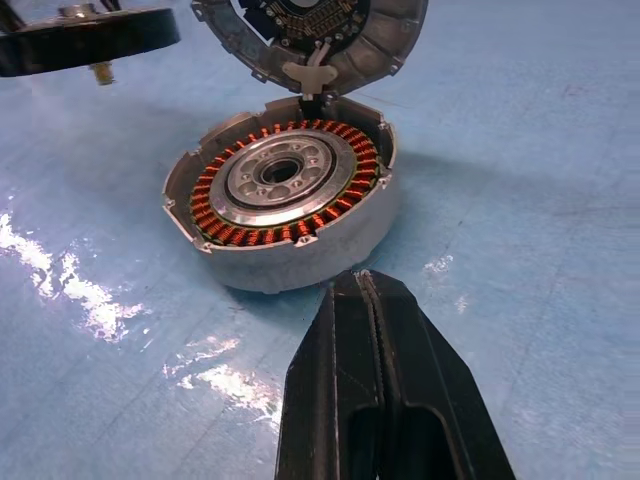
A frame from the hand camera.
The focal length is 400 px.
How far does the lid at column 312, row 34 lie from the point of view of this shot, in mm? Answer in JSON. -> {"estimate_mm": 164}
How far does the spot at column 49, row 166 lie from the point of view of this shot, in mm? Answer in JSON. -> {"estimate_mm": 282}
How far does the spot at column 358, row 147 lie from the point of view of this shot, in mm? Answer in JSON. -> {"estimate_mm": 168}
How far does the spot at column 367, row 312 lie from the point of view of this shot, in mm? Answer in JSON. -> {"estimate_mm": 80}
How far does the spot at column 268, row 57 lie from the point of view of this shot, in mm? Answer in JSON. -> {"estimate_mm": 176}
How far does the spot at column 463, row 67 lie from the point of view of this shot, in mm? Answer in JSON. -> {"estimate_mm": 235}
